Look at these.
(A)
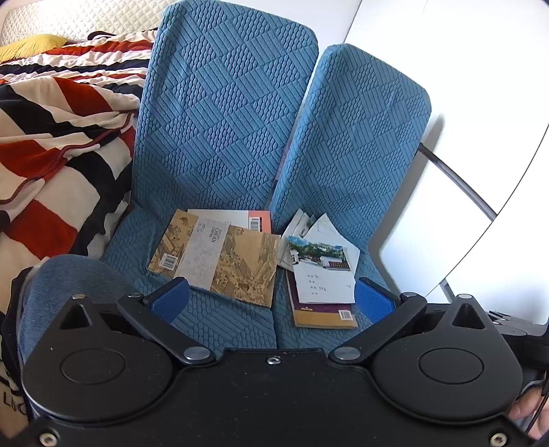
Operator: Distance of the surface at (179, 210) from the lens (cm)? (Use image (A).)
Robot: 60.3 centimeters from the camera.
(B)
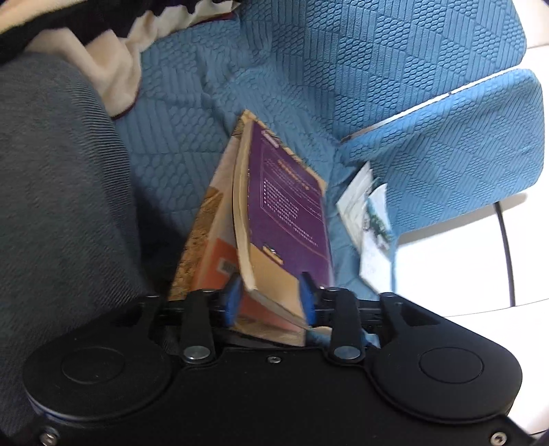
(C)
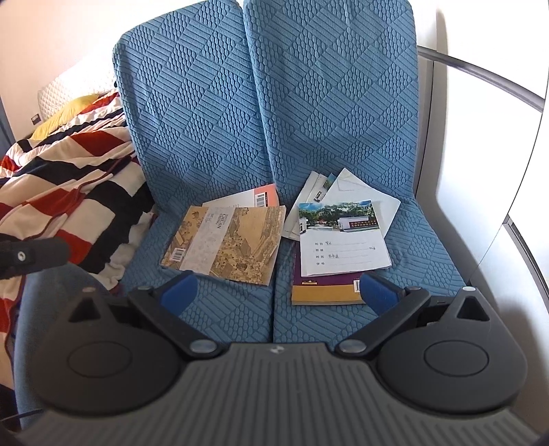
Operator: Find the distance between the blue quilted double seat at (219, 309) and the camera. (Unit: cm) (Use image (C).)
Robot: That's 42.4 centimeters.
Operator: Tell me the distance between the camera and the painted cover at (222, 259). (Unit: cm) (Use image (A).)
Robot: Roughly 53.9 centimeters.
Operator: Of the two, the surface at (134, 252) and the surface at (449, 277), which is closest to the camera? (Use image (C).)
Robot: That's the surface at (449, 277).
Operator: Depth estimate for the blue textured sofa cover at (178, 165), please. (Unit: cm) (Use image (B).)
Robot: I'd say 23.9 centimeters.
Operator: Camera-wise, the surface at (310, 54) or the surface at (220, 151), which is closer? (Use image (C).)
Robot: The surface at (310, 54) is nearer.
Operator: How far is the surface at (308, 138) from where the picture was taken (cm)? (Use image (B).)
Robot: 44.2 centimeters.
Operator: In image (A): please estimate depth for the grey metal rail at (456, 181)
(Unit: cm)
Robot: The grey metal rail at (456, 181) sits about 57.2 centimeters away.
